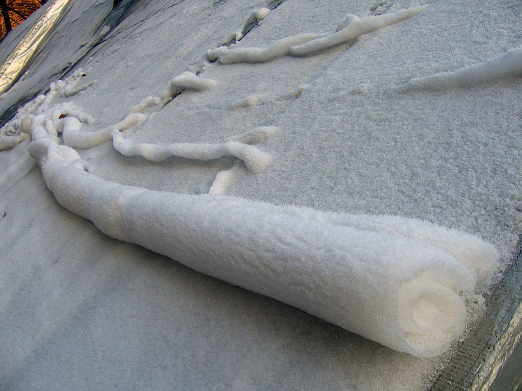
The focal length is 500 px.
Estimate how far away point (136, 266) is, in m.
0.893
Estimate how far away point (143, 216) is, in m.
0.825
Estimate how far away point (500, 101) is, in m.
0.767
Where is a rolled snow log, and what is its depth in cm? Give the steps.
Pixel: (284, 254)
Edges: (46, 179), (464, 313)
Size in the image = √((464 − 46)² + (313 − 179)²) = 439 px
Real size ≈ 52.0 cm
Depth = focal length × real size / size in the image = 500 × 52.0 / 439 = 59.2 cm
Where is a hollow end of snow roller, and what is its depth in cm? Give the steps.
Pixel: (430, 314)
Edges: (425, 356), (435, 279)
Size in the image = √((435 − 425)² + (356 − 279)²) = 78 px
Real size ≈ 8.3 cm
Depth = focal length × real size / size in the image = 500 × 8.3 / 78 = 53.2 cm
